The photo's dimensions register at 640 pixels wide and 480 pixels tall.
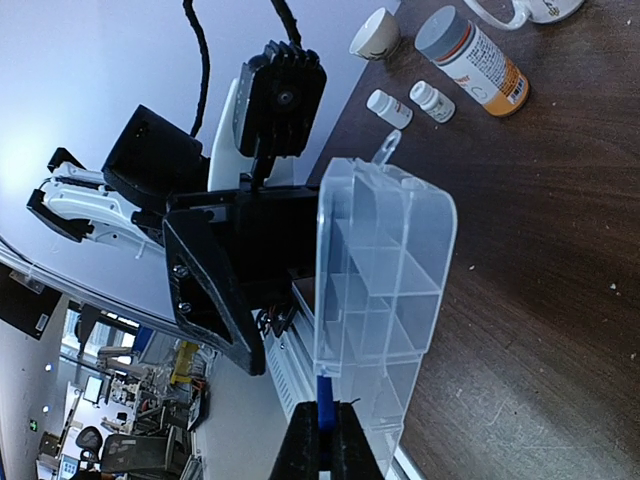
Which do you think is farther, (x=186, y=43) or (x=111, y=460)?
(x=111, y=460)

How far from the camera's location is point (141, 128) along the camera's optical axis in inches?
7.73

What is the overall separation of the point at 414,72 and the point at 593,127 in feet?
1.12

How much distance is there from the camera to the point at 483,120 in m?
0.31

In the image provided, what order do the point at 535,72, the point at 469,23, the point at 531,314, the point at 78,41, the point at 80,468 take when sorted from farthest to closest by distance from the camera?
the point at 80,468 → the point at 78,41 → the point at 535,72 → the point at 469,23 → the point at 531,314

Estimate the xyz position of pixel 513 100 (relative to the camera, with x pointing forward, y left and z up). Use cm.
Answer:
(25.8, -17.1, 12.4)

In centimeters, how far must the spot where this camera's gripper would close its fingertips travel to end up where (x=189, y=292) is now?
9.6

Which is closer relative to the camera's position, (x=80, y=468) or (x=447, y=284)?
(x=447, y=284)

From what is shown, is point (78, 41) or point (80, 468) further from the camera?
point (80, 468)

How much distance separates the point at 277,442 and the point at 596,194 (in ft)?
1.49

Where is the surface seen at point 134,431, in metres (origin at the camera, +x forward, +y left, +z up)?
(2.735, 1.970, -2.005)

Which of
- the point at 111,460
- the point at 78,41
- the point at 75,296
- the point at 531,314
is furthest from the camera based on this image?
the point at 111,460

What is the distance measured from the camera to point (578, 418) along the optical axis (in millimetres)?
137

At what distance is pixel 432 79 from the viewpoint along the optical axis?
424 millimetres

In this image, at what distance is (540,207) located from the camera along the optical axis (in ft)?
0.72

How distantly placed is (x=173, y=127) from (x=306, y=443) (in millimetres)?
222

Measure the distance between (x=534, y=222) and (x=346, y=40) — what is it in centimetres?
68.8

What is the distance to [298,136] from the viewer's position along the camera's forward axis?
0.540 feet

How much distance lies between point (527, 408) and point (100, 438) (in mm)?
2355

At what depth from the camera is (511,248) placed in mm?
232

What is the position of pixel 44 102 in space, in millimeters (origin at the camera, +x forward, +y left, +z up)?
(533, 624, 301)

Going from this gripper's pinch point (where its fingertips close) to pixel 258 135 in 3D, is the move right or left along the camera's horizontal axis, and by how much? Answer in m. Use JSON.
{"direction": "left", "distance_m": 0.033}

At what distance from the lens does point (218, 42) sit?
2.085 feet

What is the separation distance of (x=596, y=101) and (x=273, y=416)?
1.726ft

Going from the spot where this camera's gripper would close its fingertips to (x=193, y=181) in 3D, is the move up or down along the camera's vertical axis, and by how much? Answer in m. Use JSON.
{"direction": "up", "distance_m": 0.094}

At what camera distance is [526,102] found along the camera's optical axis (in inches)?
10.25

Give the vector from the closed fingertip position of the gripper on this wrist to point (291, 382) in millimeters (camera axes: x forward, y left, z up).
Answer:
(342, 47, -143)
